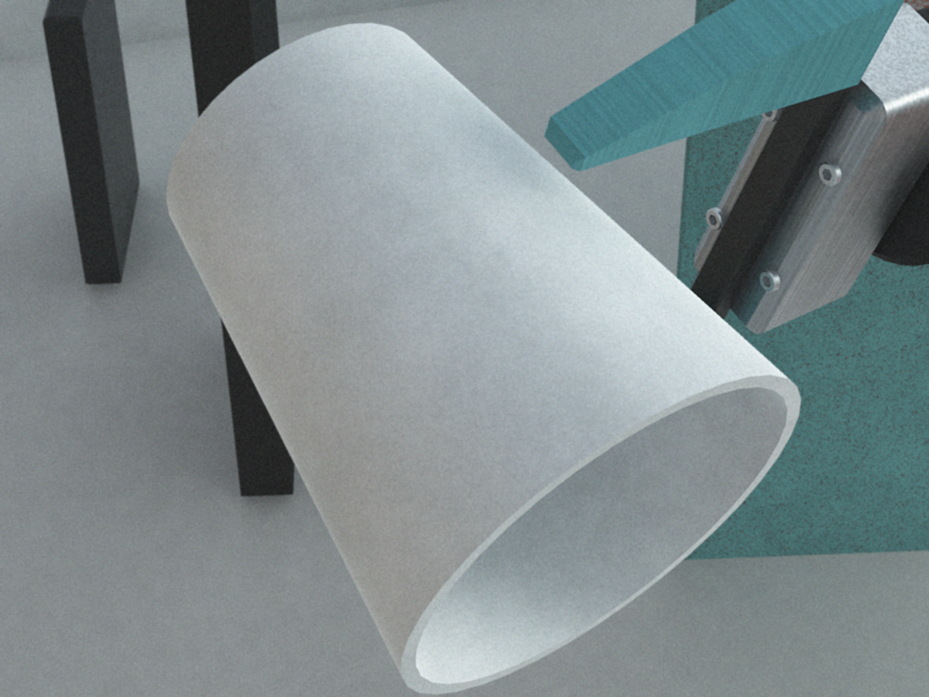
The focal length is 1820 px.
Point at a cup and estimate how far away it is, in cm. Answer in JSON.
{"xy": [463, 355], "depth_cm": 29.5}
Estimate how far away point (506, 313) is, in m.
0.297
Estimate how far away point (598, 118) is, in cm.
31.4
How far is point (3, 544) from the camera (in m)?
1.911
